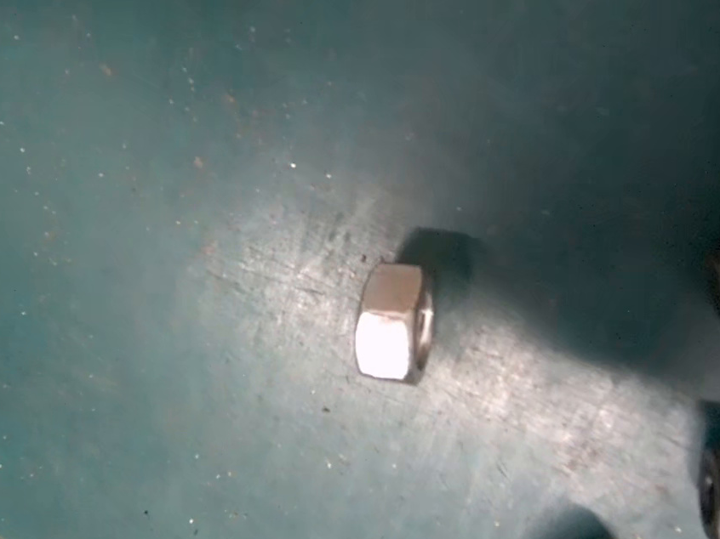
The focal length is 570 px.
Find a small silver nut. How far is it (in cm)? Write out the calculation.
Pixel: (398, 309)
Endpoints: (387, 379), (404, 264)
Apparent size = √((404 - 387)² + (379 - 264)²) = 116 px
Actual size ≈ 2.5 cm
Distance = focal length · actual size / apparent size = 570 · 2.5 / 116 = 12.3 cm
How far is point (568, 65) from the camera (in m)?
0.117
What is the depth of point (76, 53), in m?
0.151
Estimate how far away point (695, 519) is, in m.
0.132
